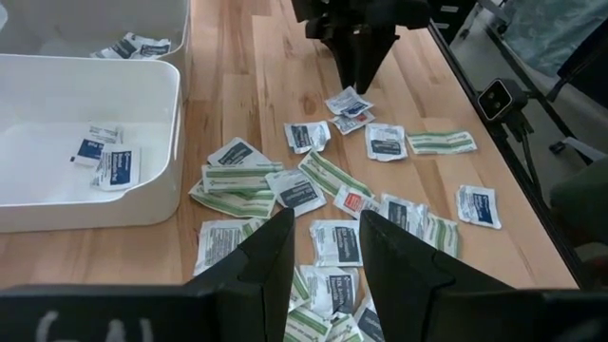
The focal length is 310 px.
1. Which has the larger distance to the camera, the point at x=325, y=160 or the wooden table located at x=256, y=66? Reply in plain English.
For the point at x=325, y=160 versus the wooden table located at x=256, y=66, the deeper object is the wooden table located at x=256, y=66.
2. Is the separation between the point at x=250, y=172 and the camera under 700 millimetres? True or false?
True
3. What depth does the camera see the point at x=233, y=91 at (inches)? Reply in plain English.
The depth of the point at x=233, y=91 is 15.5 inches.
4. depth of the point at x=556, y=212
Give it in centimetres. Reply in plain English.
From where the picture was taken, the point at x=556, y=212 is about 36.6 centimetres away.
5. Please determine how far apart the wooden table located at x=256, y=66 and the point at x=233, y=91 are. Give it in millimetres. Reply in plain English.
A straight line from the wooden table located at x=256, y=66 to the point at x=233, y=91 would be 59 millimetres long.
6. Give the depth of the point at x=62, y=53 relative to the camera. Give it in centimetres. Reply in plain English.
The point at x=62, y=53 has a depth from the camera of 37.7 centimetres.
